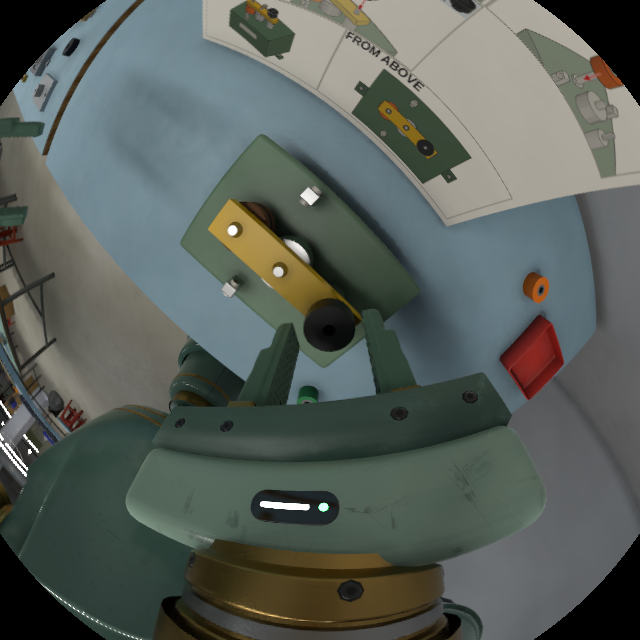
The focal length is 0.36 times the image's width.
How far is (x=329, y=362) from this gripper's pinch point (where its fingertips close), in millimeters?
93

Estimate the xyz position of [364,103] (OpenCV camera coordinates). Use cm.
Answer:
(4.2, -20.4, 14.8)

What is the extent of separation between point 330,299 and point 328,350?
35mm

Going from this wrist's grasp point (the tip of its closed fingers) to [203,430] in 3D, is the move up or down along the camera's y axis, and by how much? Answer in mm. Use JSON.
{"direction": "down", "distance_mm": 29}

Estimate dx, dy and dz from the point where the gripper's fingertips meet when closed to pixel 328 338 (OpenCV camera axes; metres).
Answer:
(-0.001, 0.006, 0.001)

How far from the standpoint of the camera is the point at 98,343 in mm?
1454

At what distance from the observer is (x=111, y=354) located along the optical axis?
1490 millimetres

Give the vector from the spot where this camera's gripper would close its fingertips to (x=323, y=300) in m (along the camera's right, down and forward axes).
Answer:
(-0.004, -0.019, 0.000)

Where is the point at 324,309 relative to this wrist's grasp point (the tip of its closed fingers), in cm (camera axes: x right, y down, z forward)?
(-0.4, -1.3, -0.9)

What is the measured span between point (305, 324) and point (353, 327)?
31mm

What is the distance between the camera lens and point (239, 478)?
0.145ft

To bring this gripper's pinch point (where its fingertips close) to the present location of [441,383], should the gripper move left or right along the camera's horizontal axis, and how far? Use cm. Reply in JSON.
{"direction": "right", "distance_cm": 2.9}

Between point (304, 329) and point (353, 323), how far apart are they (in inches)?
1.26

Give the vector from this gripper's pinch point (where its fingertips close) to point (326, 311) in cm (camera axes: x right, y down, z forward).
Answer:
(-0.2, -1.1, -0.8)

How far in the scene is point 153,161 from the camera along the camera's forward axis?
0.201 metres

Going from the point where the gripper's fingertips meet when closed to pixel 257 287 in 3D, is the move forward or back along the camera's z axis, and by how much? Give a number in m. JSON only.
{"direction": "forward", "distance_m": 0.051}

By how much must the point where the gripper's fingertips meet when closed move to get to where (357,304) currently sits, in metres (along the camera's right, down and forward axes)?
(0.027, -0.020, 0.053)

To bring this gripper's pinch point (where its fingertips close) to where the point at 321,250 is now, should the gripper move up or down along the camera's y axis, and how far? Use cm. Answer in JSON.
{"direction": "up", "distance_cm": 6.4}

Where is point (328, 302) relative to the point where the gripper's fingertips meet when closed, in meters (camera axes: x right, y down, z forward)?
(-0.001, -0.017, -0.004)

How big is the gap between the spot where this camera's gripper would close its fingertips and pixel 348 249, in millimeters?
73
